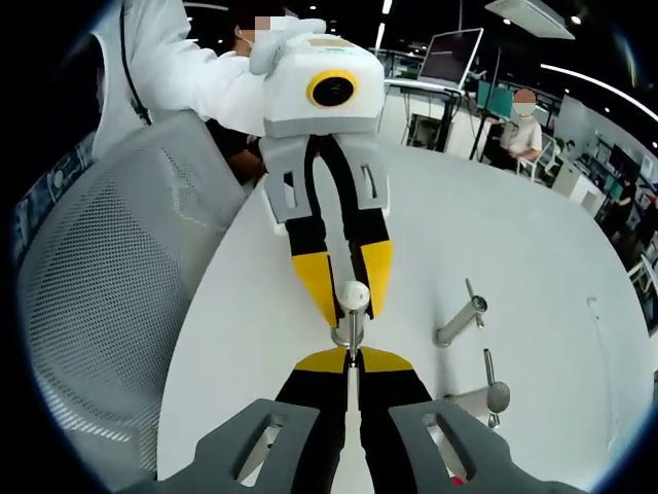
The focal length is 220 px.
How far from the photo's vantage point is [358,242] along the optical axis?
13.1cm

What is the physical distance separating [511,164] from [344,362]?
2.280 m

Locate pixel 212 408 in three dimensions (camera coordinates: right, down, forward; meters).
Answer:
(-0.099, 0.119, 0.113)

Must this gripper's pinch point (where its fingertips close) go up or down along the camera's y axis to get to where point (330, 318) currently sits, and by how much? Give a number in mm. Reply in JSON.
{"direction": "up", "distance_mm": 23}

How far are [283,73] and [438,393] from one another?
0.233 m

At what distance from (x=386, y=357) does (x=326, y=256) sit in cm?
6.2

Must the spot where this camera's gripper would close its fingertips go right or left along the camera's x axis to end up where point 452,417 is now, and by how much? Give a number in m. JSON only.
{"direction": "right", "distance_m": 0.029}

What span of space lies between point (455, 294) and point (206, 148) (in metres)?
0.350

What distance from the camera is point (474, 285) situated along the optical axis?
0.205 meters

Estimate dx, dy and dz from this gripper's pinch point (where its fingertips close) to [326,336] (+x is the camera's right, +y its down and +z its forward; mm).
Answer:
(-16, 5, 41)

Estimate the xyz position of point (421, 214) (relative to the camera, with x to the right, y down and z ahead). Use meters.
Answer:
(0.108, -0.051, 0.283)

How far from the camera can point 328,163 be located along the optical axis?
0.517ft

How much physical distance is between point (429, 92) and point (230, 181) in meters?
0.561

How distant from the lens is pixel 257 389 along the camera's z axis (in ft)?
0.428

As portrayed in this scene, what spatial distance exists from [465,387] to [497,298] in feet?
0.358

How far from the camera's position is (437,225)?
0.882 feet

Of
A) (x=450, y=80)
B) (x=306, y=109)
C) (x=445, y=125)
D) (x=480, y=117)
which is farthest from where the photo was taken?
(x=480, y=117)

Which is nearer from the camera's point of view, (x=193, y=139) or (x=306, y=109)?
(x=306, y=109)

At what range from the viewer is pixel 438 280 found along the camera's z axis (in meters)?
0.209

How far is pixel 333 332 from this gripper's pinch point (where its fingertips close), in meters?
0.041

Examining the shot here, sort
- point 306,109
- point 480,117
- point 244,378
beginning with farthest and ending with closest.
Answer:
point 480,117
point 244,378
point 306,109

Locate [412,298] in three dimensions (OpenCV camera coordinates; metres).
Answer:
(0.066, 0.043, 0.193)

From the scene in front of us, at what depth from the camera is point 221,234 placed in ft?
0.842

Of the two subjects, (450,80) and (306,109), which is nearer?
(306,109)

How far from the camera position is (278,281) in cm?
19.9

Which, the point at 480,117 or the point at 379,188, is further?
the point at 480,117

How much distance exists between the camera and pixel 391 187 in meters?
0.326
